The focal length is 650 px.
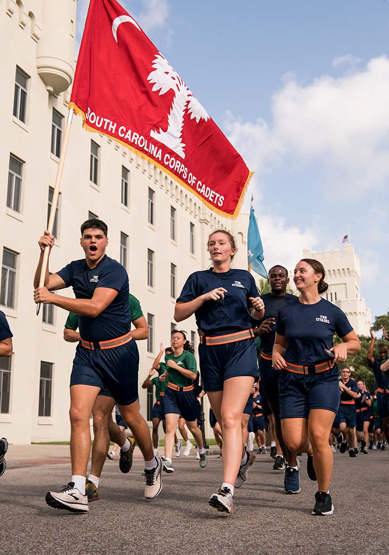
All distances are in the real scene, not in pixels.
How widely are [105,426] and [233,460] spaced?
4.38 ft

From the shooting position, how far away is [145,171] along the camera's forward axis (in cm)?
3394

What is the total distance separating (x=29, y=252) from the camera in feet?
74.9

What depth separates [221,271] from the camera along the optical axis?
597cm

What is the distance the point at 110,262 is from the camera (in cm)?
567

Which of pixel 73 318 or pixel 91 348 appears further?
pixel 73 318

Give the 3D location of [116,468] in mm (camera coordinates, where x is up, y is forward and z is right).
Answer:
(-3322, 11336, -1345)

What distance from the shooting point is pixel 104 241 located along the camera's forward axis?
5.68 meters

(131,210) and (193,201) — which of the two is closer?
(131,210)

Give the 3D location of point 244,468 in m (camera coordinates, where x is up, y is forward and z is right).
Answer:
(-2.05, 6.99, 0.54)

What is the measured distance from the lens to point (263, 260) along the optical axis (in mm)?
13305

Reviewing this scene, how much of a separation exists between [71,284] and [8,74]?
19.2m

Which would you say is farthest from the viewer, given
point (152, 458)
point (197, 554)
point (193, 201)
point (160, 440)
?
point (193, 201)

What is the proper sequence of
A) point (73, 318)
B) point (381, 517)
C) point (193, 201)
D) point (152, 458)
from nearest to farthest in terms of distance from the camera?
point (381, 517)
point (152, 458)
point (73, 318)
point (193, 201)

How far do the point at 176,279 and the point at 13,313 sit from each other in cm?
1600

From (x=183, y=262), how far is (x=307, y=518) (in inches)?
1320

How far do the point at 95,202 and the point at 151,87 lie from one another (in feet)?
66.5

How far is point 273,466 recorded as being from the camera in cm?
1054

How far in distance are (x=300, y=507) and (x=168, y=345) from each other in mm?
29374

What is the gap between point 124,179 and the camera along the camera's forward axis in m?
31.8

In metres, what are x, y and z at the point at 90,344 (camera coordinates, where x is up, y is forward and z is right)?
(-0.56, 5.42, -0.86)

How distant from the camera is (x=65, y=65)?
81.8 ft

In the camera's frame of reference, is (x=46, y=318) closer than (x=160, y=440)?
Yes
